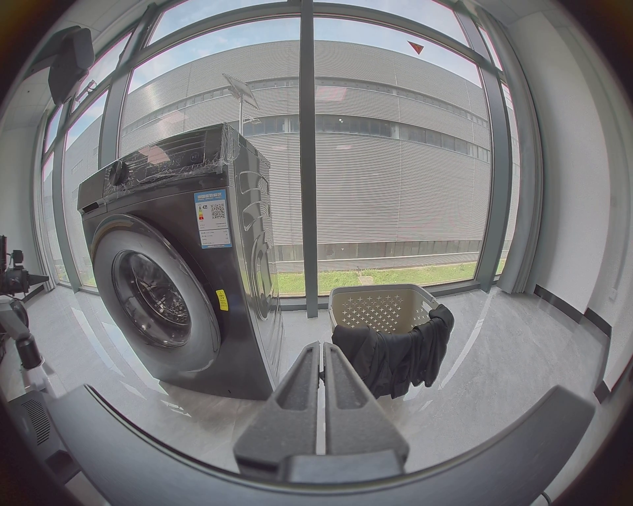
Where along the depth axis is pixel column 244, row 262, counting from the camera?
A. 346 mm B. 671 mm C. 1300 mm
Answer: A
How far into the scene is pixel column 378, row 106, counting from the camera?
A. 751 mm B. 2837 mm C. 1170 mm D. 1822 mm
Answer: A
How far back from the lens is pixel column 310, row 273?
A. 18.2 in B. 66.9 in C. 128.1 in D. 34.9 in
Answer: D
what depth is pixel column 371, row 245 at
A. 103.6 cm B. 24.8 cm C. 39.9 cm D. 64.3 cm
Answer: A
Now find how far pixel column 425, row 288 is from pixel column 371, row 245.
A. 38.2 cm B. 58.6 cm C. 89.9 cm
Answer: B
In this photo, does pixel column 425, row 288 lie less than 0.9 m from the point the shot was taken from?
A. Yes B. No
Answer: B
